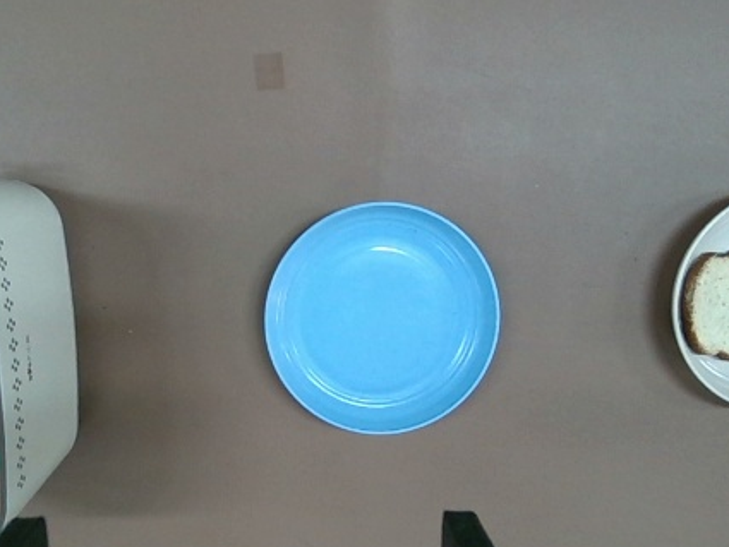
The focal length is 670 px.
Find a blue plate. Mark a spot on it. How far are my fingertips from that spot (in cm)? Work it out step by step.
Where the fingertips would meet: pixel (250, 529), depth ≈ 16.4 cm
Blue plate: pixel (383, 300), depth ≈ 57.2 cm
Forward = object depth − fingertip depth = 57.2 − 16.4 = 40.8 cm
Right of the fingertips ≈ 8.9 cm
Down from the fingertips ≈ -4.3 cm
Distance = √(forward² + right² + down²) = √(40.8² + 8.9² + (-4.3)²) = 42.0 cm
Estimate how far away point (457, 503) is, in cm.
60.3
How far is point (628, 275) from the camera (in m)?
0.584
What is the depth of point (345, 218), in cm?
55.3
